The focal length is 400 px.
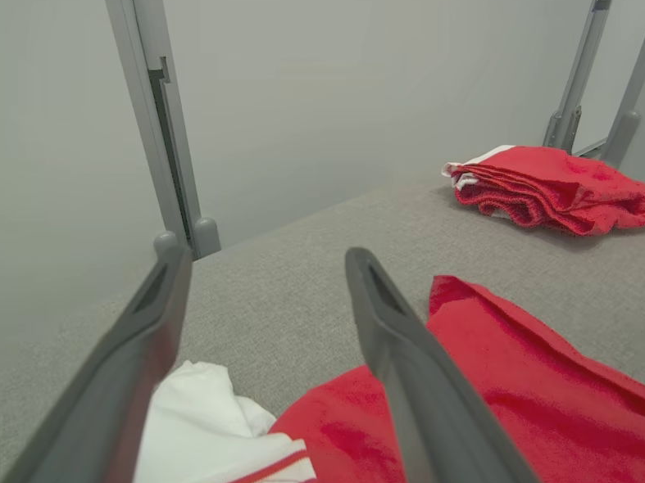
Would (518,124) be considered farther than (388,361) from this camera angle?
Yes

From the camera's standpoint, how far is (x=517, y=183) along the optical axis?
0.400 m

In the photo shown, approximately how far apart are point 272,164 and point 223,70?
179mm

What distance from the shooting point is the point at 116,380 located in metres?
0.065

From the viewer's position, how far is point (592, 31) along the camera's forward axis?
97.6 centimetres

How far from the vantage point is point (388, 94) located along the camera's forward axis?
75.6 centimetres

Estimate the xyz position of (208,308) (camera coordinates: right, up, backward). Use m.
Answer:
(-0.092, -0.054, -0.318)

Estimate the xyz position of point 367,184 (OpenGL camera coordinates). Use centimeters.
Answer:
(9.2, 11.8, -84.1)

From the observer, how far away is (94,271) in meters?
0.575

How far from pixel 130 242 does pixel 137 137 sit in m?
0.165

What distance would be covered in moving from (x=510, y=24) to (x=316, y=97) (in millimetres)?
485

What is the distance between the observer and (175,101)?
53.7 cm

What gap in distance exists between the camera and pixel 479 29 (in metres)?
0.811

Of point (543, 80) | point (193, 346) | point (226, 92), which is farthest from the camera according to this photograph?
point (543, 80)

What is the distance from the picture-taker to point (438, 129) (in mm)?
885

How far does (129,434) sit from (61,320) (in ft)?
1.041

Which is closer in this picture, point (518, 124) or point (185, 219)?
point (185, 219)
